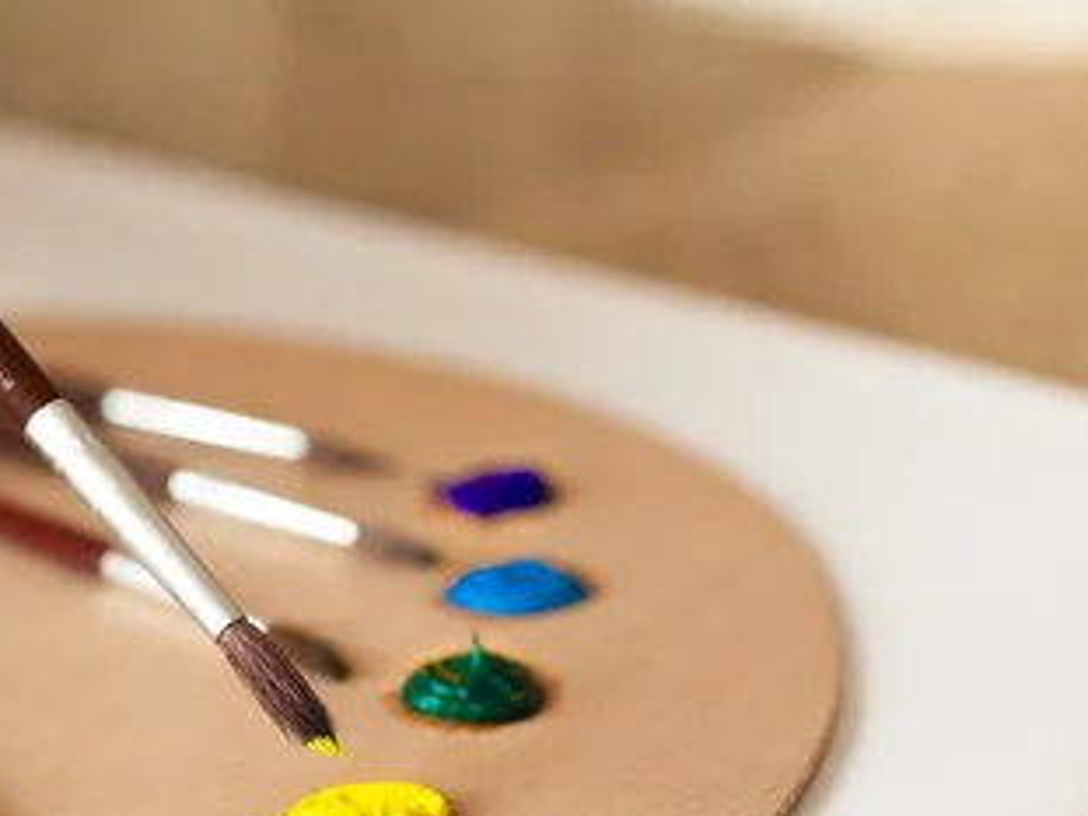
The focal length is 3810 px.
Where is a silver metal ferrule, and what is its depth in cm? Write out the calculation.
Position in the image: (131, 513)
Endpoints: (40, 411), (229, 625)
Size in pixels = sqrt((229 - 40)^2 + (625 - 411)^2) = 286 px
Real size ≈ 2.9 cm
Distance = focal length * real size / size in pixels = 3810 * 2.9 / 286 = 38.6 cm
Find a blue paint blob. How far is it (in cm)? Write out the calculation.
Position in the image: (516, 590)
Endpoints: (446, 593), (585, 590)
Size in pixels = sqrt((585 - 446)^2 + (593 - 590)^2) = 139 px
Real size ≈ 1.5 cm
Distance = focal length * real size / size in pixels = 3810 * 1.5 / 139 = 41.1 cm
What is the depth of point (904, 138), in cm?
61.1
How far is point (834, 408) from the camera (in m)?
0.479
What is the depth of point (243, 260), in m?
0.558
